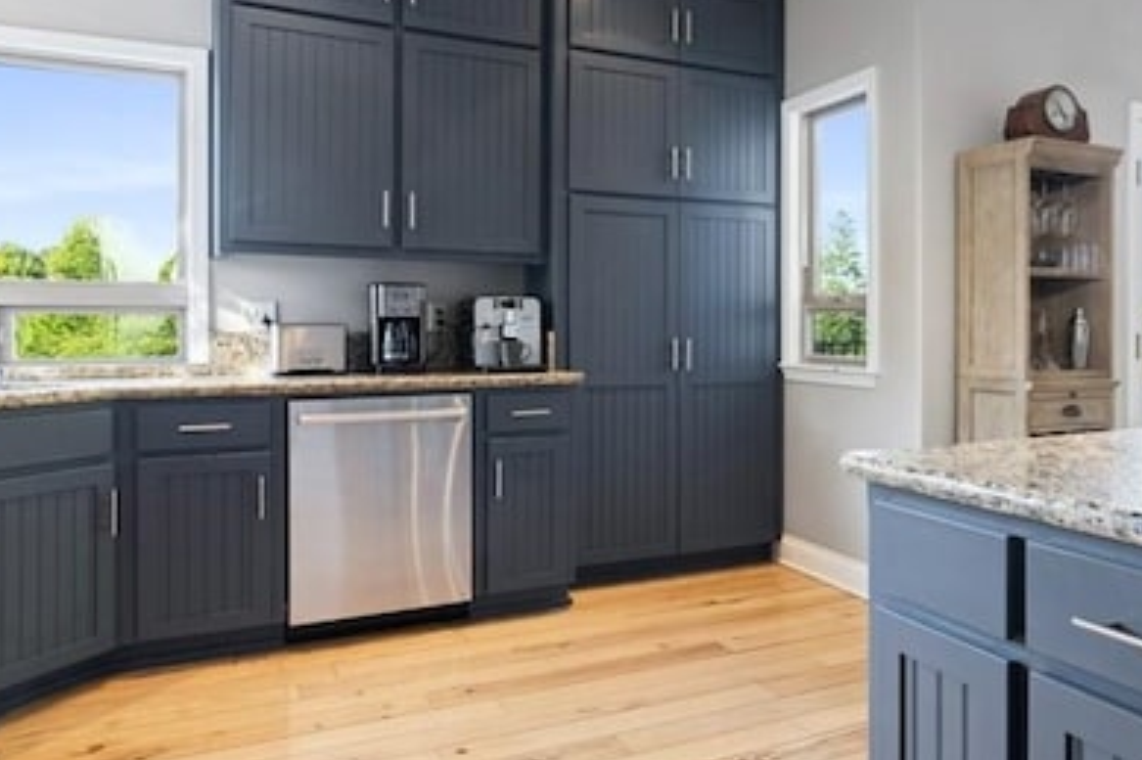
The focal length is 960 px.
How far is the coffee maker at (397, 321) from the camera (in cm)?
385.5
